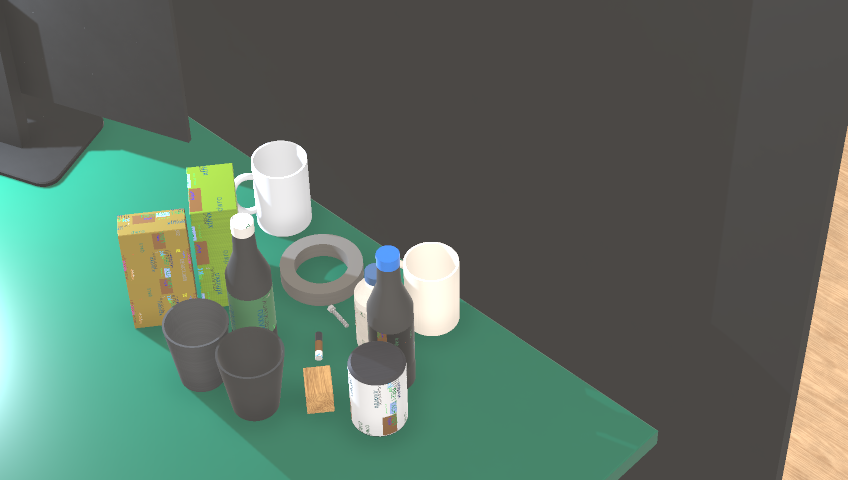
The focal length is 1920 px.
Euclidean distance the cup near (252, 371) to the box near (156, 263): 0.19 meters
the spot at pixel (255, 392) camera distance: 2.44 meters
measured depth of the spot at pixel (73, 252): 2.72 meters
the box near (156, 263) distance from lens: 2.53 meters
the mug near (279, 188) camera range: 2.67 meters
